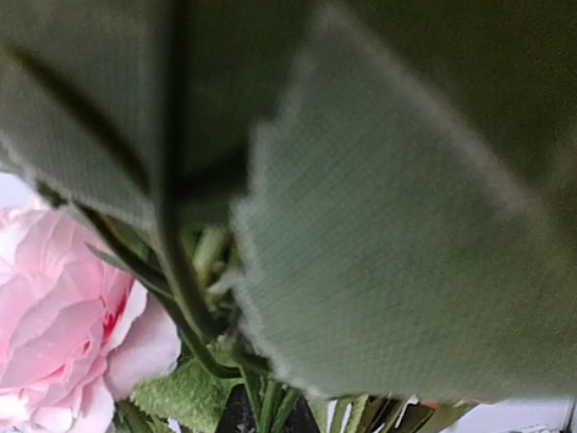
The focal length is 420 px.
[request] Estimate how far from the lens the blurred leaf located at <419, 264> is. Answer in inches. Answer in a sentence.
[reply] The blurred leaf located at <419, 264> appears at a camera distance of 2.1 in.
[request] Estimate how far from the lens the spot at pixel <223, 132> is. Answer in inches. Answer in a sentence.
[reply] The spot at pixel <223, 132> appears at a camera distance of 2.1 in.
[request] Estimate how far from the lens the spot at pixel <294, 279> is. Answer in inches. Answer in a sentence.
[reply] The spot at pixel <294, 279> appears at a camera distance of 2.4 in.
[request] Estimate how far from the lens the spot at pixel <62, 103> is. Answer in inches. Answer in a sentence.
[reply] The spot at pixel <62, 103> appears at a camera distance of 2.1 in.
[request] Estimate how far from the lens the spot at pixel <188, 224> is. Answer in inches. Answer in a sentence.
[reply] The spot at pixel <188, 224> appears at a camera distance of 2.4 in.
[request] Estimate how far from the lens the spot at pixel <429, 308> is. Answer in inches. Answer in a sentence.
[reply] The spot at pixel <429, 308> appears at a camera distance of 2.2 in.
